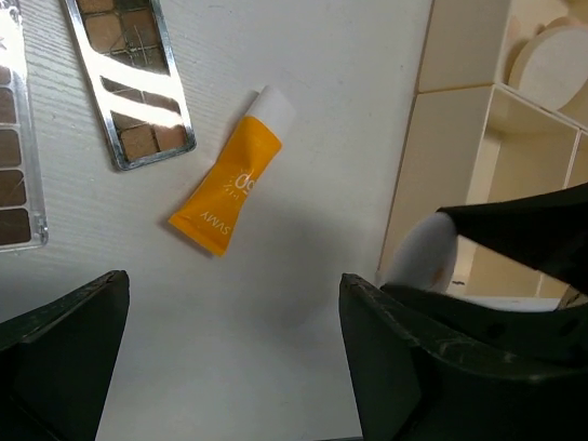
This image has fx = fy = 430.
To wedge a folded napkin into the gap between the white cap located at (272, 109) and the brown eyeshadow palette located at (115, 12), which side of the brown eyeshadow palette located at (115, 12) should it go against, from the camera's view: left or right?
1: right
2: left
1: right
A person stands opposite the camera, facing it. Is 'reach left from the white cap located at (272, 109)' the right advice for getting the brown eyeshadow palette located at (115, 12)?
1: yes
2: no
2: no
